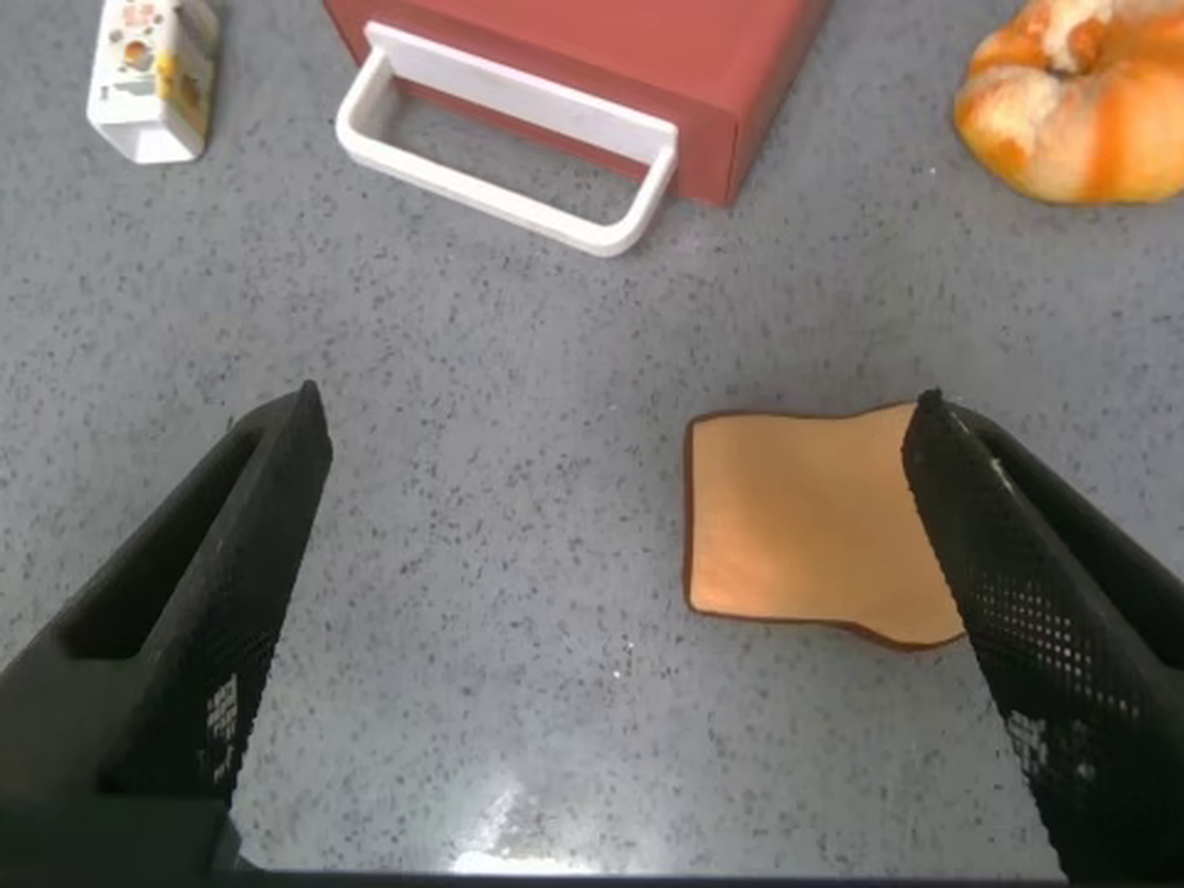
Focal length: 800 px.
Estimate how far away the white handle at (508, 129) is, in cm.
32.9
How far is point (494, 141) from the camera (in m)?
0.40
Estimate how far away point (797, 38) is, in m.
0.33
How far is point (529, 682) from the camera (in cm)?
34.0
